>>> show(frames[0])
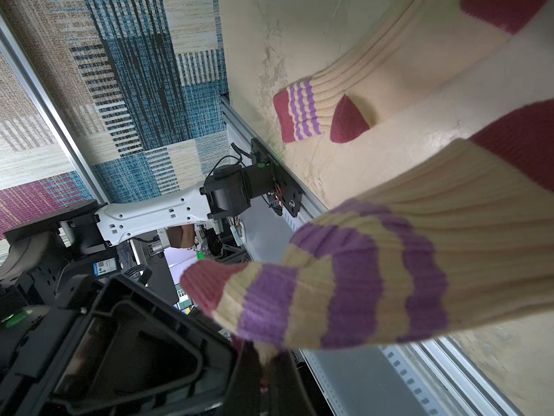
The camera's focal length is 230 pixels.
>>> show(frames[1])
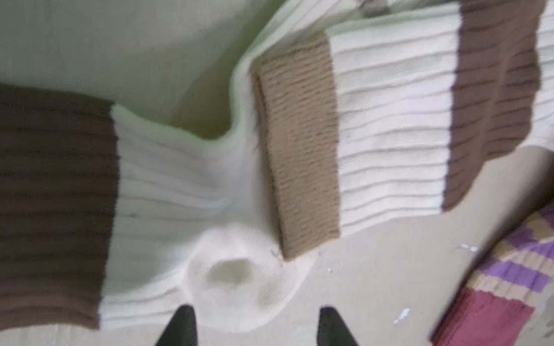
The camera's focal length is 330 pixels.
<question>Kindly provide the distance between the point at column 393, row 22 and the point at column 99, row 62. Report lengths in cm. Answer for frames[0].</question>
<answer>59.1 cm.</answer>
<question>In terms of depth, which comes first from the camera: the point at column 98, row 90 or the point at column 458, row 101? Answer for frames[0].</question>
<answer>The point at column 458, row 101.</answer>
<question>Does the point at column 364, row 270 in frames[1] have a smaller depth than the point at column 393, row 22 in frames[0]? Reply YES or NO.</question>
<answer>YES.</answer>
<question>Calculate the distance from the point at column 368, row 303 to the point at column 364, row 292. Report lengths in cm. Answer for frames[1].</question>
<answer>0.9 cm.</answer>
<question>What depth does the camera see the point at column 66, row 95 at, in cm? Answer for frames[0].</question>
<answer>49.3 cm.</answer>
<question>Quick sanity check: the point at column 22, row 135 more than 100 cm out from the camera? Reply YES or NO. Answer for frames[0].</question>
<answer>NO.</answer>
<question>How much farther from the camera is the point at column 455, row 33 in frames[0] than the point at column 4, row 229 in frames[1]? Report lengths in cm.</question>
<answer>6.9 cm.</answer>
